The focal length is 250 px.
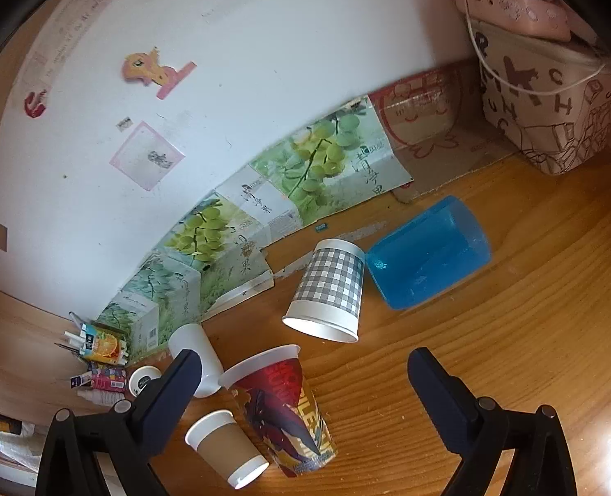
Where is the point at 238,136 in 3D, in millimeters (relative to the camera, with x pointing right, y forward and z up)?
(-73, 256, 126)

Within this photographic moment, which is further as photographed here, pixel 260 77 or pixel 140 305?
pixel 140 305

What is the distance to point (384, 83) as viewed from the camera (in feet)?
0.758

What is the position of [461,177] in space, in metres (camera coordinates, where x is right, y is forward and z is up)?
(0.181, 0.249, 0.088)

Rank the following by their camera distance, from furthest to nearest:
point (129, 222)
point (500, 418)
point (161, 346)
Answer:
1. point (161, 346)
2. point (129, 222)
3. point (500, 418)

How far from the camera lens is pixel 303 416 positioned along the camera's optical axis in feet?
0.576

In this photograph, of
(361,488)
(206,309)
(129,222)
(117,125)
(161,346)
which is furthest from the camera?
(161,346)

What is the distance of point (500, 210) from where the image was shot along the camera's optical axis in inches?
8.22

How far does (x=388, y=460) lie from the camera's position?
16.0cm

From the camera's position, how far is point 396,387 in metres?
0.194

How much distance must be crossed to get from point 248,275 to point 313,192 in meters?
0.148

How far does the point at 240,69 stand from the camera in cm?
19.5

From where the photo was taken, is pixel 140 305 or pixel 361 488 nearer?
pixel 361 488

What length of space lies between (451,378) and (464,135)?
1.047 feet

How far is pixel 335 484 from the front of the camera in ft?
0.551

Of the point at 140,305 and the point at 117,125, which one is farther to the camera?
the point at 140,305

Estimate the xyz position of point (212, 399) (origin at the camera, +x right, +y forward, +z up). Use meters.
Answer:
(-0.134, 0.293, -0.210)

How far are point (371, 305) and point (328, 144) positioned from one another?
7.52 inches

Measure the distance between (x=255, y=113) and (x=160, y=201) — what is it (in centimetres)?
16.7

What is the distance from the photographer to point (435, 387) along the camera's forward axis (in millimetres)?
76

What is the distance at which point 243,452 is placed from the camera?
7.71 inches

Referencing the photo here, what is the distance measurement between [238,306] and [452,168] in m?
0.334

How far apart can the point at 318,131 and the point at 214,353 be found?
30.3cm
